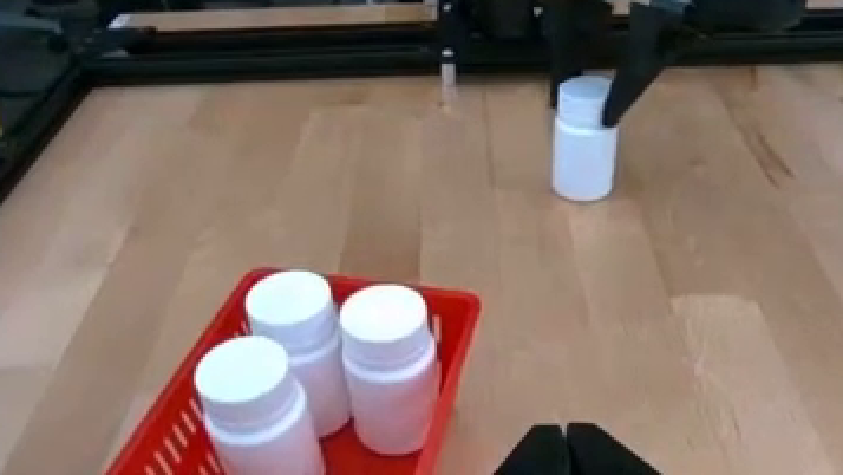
**Question:** To find the white cap at pixel <289, 303> in a copy of this photo flipped top-to-bottom, should you look on the right or left?
A) right
B) left
**Answer:** B

**Question:** Which side edge of the image is the white cap at pixel <289, 303> not close to, right or left?
A) right
B) left
**Answer:** A

